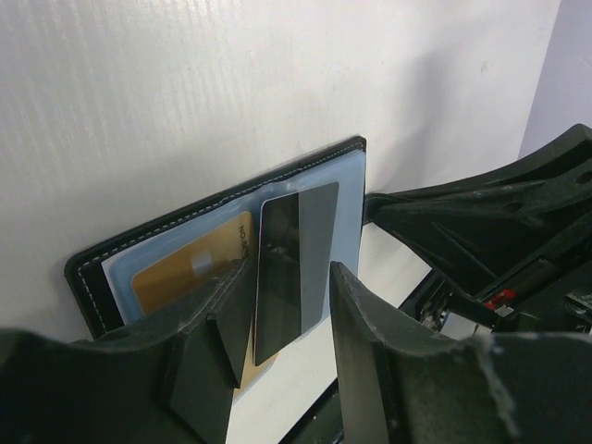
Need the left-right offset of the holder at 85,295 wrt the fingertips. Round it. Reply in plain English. Just about 6 cm to the left.
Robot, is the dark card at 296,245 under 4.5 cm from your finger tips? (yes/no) yes
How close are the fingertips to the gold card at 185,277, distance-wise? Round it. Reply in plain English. 4 cm from the fingertips.
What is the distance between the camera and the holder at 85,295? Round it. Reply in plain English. Estimated at 11 cm.
